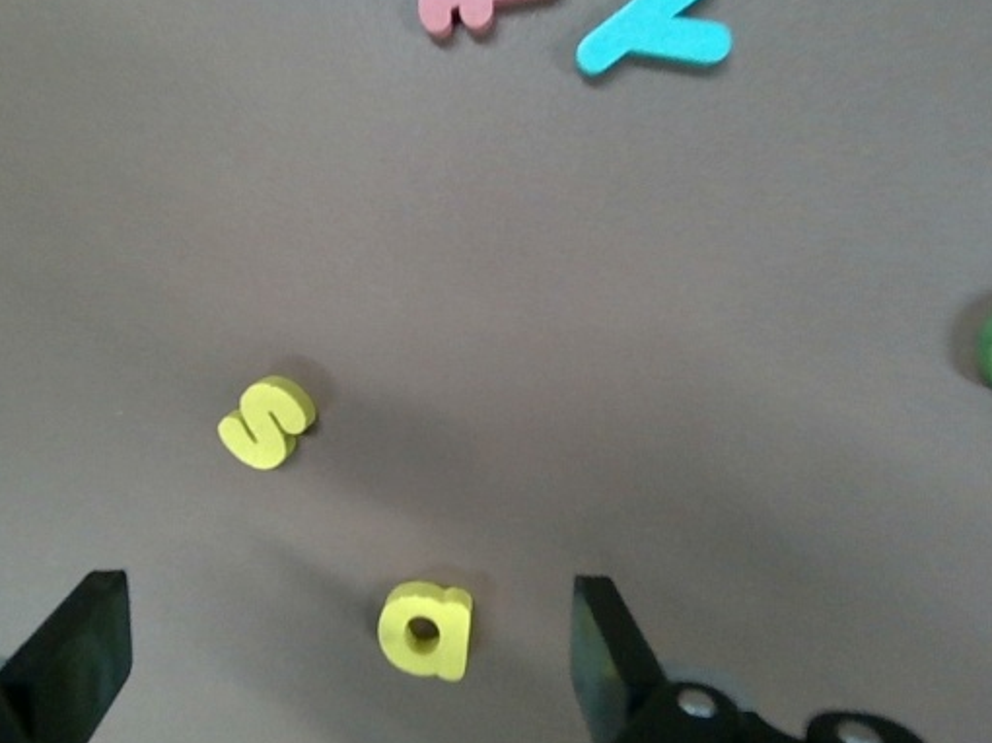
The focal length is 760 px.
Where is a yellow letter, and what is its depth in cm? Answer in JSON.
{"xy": [434, 652], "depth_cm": 20.5}
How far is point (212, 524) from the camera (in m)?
0.220
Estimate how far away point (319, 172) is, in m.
0.195
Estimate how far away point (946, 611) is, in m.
0.184
